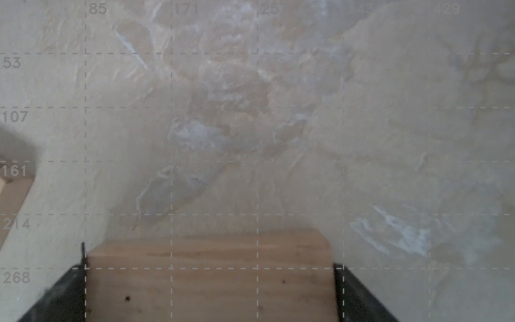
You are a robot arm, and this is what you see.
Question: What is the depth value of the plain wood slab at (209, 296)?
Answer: roughly 9.1cm

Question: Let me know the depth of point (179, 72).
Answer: roughly 10.4cm

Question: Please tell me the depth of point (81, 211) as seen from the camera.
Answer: roughly 10.3cm

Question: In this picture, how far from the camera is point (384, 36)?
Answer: roughly 11.0cm

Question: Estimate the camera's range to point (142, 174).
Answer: roughly 10.4cm

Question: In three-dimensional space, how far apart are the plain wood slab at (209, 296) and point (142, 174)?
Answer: roughly 4.4cm

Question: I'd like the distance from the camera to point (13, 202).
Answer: roughly 9.7cm

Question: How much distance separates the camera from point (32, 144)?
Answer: roughly 10.1cm

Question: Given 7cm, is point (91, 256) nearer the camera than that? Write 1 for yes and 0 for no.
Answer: 0

